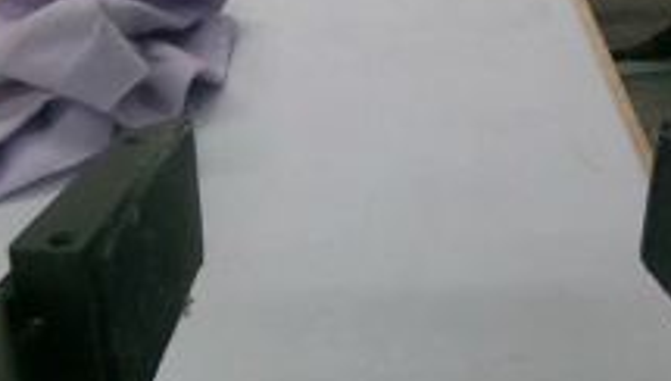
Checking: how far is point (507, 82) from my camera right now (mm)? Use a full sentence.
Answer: Looking through the camera, point (507, 82) is about 211 millimeters away.
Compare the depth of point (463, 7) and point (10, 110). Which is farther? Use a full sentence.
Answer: Between point (10, 110) and point (463, 7), the one that lies farther from the camera is point (463, 7).
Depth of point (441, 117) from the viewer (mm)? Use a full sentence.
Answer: By my estimate, point (441, 117) is 205 millimeters from the camera.
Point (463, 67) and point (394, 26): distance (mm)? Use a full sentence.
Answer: In the real scene, point (463, 67) and point (394, 26) are separated by 41 millimeters, point to point.
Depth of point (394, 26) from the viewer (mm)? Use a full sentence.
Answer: From the viewpoint of this photo, point (394, 26) is 251 millimeters away.
